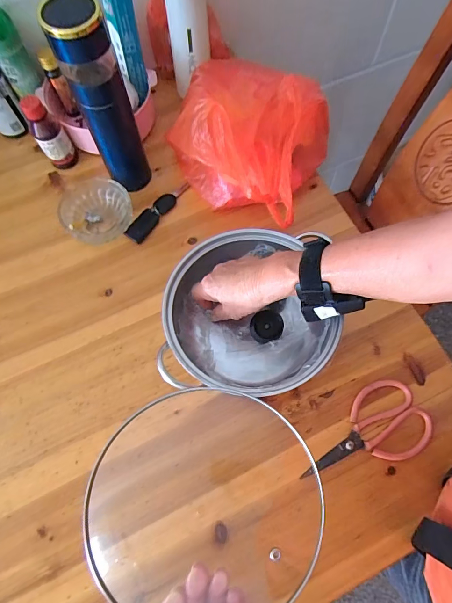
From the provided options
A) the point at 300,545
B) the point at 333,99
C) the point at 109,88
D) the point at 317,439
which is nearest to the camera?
the point at 300,545

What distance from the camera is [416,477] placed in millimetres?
391

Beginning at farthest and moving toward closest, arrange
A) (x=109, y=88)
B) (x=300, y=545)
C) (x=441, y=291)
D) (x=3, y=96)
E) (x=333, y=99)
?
1. (x=333, y=99)
2. (x=3, y=96)
3. (x=109, y=88)
4. (x=300, y=545)
5. (x=441, y=291)

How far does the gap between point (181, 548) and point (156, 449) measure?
4.58 inches

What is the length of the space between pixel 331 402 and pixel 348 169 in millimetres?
1120

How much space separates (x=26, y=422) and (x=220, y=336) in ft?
0.908

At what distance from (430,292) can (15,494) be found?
50.8 cm

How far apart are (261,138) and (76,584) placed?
24.23 inches

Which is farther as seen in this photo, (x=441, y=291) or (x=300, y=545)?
(x=300, y=545)

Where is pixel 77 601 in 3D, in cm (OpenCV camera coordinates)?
(-16.8, 34.2, 34.8)

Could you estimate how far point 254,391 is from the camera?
376 mm

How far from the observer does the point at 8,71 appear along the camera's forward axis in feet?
1.892

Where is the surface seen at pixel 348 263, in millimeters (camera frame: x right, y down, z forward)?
(111, -30, 314)

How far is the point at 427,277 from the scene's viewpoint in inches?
10.70

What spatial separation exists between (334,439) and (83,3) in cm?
56.3

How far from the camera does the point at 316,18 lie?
85.9 centimetres

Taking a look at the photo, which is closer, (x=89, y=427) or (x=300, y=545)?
(x=300, y=545)

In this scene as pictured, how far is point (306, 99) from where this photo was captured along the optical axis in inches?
19.57

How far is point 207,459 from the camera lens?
409mm

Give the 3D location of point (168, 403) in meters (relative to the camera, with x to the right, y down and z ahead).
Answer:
(-0.074, 0.140, 0.441)

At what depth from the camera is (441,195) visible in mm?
726

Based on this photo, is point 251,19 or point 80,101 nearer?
point 80,101

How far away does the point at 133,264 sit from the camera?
0.535m
